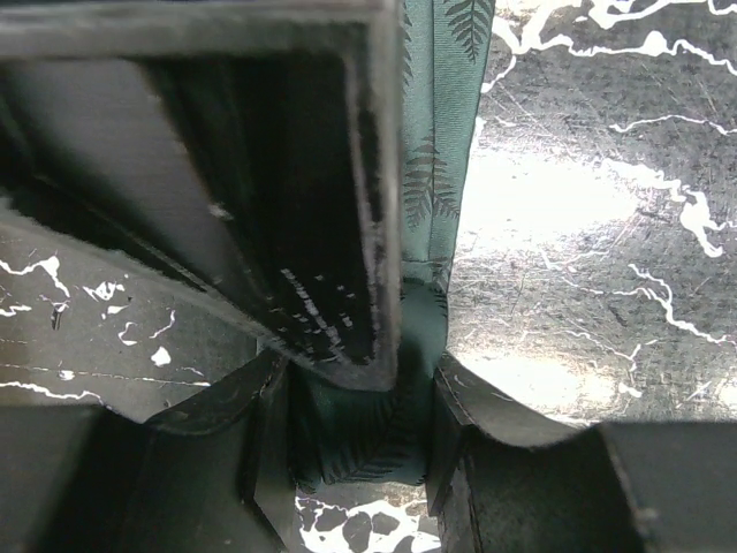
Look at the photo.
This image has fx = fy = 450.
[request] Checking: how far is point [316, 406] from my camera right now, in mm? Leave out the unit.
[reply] 111
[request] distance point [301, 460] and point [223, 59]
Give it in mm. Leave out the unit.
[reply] 99
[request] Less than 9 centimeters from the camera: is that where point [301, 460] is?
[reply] No
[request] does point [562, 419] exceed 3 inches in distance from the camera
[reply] Yes
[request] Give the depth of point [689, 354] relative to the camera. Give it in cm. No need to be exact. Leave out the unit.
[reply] 15
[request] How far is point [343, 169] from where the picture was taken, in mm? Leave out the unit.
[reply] 56
